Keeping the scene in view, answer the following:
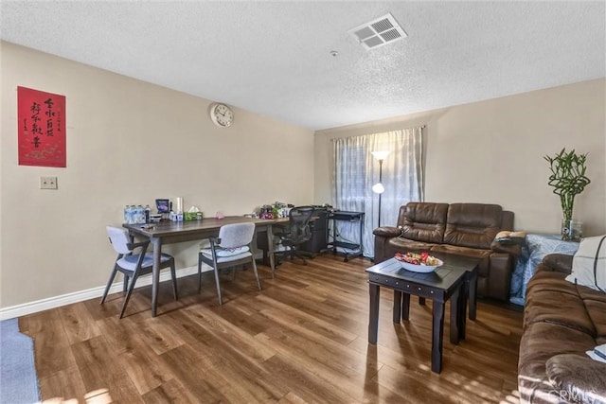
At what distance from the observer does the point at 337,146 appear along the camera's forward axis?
5031 mm

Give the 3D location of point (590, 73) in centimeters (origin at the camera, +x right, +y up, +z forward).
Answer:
(298, 134, 272)

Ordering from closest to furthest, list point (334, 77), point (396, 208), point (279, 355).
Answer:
point (279, 355)
point (334, 77)
point (396, 208)

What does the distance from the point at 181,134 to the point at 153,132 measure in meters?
0.33

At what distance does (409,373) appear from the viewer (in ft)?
5.52

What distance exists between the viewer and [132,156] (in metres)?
2.98

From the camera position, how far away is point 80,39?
2.21m

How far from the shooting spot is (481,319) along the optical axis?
7.84 ft

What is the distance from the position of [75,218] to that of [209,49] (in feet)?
7.00

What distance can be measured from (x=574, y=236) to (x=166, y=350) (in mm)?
3917

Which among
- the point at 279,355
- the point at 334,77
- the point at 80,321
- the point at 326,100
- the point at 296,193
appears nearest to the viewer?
the point at 279,355

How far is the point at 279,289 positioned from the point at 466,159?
3130 mm

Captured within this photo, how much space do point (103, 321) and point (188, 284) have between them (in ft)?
3.27

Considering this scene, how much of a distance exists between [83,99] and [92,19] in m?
1.02

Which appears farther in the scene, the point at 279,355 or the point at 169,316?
the point at 169,316

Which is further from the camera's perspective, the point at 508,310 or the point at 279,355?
the point at 508,310

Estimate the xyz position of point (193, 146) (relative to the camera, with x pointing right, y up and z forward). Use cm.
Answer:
(-146, 75, 351)

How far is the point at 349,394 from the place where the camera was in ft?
4.97

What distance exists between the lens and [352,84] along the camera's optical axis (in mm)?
3053

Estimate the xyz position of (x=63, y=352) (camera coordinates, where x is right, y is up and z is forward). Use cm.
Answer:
(-170, -107, 186)

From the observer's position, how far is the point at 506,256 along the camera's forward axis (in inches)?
105

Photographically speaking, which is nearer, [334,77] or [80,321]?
[80,321]

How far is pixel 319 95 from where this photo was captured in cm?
340
